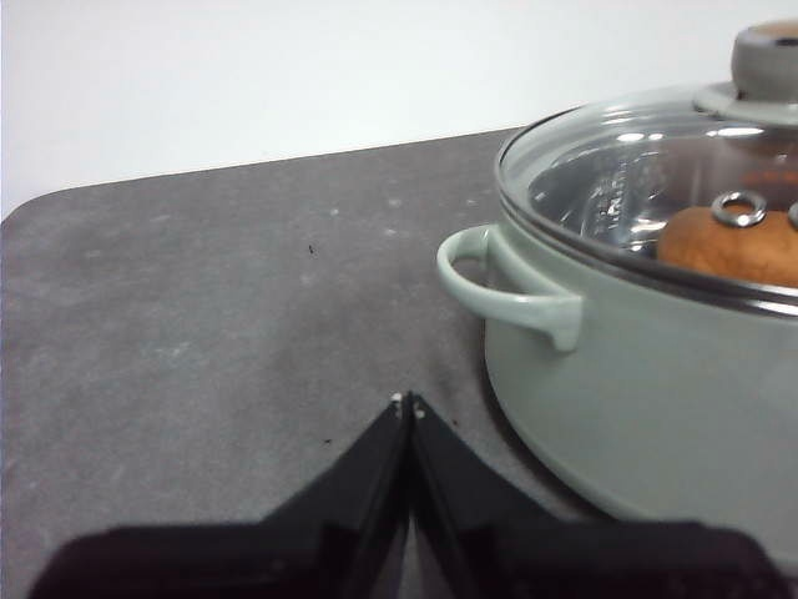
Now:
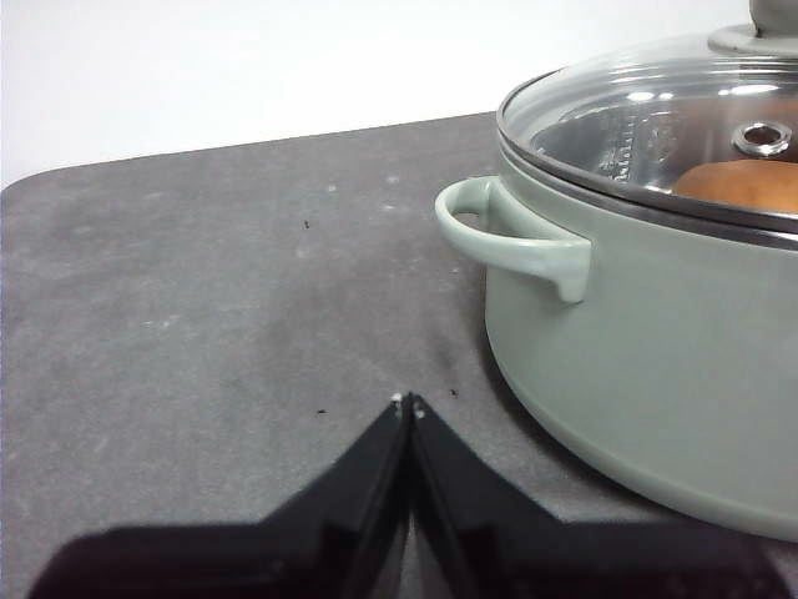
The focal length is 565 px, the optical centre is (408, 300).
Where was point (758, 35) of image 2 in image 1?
[739, 98]
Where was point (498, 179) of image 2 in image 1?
[495, 228]
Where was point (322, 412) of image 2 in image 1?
[329, 442]
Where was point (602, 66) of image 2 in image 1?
[595, 112]
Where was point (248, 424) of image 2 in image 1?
[258, 454]
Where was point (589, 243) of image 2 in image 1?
[580, 300]
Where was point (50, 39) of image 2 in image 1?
[59, 64]
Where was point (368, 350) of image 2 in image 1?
[372, 378]
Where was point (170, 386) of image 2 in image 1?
[182, 415]
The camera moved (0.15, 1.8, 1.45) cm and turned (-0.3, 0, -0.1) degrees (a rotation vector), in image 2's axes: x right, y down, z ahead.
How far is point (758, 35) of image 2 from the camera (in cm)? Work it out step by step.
Same point in image 1: (739, 98)
Lens distortion: small
Without the rotation = (739, 98) rotated by (0.3, 0, 0.1) degrees = (740, 95)
Disparity in y = 95 - 35 = 60 px
Pixels from centre = 95 - 300 = -205 px
Depth = (focal length * move down - pixels from centre * move ahead) / disparity = (565 * 1.8 - (-205) * 1.45) / 60 = (1017 - (-297.25)) / 60 = 1314.25 / 60 = 21.9 cm
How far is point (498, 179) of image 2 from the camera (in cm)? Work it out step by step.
Same point in image 1: (495, 228)
Lens distortion: small
Without the rotation = (495, 228) rotated by (0.3, 0, 0.1) degrees = (495, 225)
Disparity in y = 225 - 179 = 46 px
Pixels from centre = 225 - 300 = -75 px
Depth = (focal length * move down - pixels from centre * move ahead) / disparity = (565 * 1.8 - (-75) * 1.45) / 46 = (1017 - (-108.75)) / 46 = 1125.75 / 46 = 24.5 cm
